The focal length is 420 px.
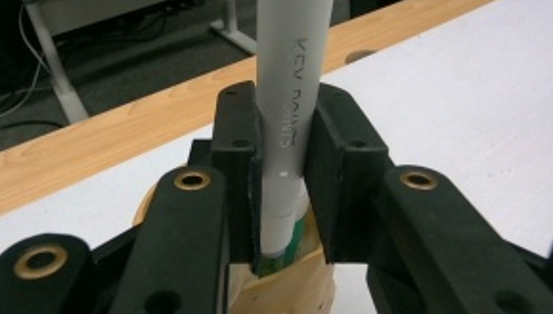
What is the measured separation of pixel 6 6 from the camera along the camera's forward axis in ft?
4.541

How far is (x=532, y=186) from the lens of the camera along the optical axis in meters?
0.265

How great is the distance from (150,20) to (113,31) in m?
0.197

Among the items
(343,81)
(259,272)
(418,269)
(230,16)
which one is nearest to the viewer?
(418,269)

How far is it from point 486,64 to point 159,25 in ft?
6.246

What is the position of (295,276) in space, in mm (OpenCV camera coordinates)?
(6, 39, 137)

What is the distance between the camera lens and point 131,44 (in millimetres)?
1875

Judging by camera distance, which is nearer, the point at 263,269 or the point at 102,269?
the point at 102,269

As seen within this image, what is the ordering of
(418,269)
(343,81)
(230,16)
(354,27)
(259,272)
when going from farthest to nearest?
(230,16), (354,27), (343,81), (259,272), (418,269)

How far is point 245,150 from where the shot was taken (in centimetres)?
8.1

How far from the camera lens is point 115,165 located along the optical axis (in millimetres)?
286

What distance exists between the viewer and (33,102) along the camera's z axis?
1563mm

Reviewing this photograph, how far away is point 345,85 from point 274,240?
0.245 meters

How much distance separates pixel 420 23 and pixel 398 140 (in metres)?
0.237

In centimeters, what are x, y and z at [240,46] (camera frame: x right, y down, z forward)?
(-15.9, -47.9, 177.8)

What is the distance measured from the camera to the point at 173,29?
1984mm

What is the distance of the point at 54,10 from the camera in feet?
4.577

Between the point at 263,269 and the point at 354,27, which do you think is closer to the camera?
the point at 263,269

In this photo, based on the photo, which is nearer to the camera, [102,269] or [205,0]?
[102,269]

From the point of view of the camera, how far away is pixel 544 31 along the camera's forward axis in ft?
1.356

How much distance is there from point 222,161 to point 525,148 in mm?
275

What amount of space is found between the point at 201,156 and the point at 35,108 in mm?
1716

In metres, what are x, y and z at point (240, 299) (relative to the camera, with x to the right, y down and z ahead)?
(-0.011, 0.044, 0.130)
